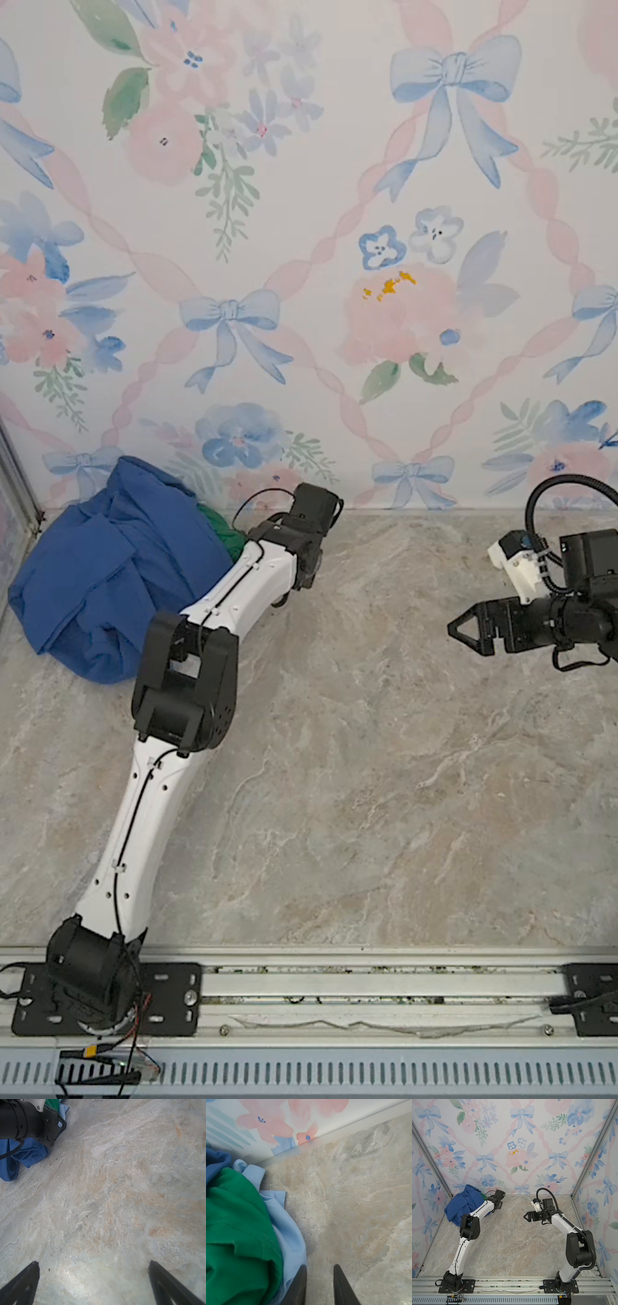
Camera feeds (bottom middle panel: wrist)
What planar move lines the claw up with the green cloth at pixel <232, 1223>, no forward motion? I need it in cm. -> Left: 8.1 centimeters, then up: 2.3 centimeters
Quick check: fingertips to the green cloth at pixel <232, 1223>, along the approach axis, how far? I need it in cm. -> 2.9 centimeters
